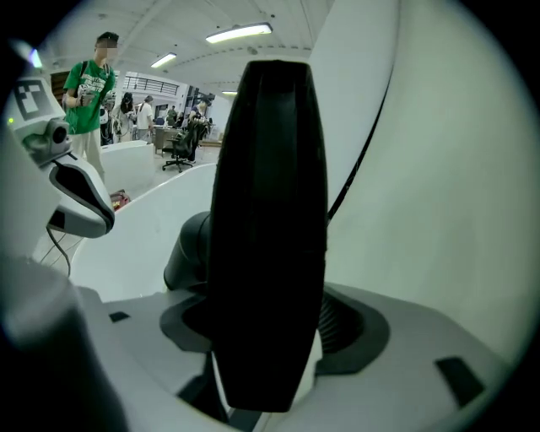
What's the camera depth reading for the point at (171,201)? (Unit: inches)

28.5 inches

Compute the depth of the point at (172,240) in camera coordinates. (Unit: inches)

29.3 inches

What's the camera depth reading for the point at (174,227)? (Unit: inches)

30.0 inches

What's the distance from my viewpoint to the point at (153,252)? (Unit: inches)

23.9 inches

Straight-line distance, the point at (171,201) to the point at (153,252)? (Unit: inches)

13.8 inches

